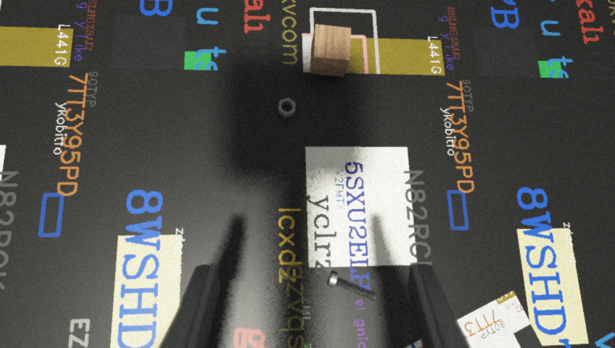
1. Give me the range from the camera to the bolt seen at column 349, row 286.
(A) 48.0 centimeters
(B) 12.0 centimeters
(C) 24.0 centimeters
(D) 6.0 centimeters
C
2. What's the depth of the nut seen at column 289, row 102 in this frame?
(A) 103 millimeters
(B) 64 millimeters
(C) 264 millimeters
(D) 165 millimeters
C
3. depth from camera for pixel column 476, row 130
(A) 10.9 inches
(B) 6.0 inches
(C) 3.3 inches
A
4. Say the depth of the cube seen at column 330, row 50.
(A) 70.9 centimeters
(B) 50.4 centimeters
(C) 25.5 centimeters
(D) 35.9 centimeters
C
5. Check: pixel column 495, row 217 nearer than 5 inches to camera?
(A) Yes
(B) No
B
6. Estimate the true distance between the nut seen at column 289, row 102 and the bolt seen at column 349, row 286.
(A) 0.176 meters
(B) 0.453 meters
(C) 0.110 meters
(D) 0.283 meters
C
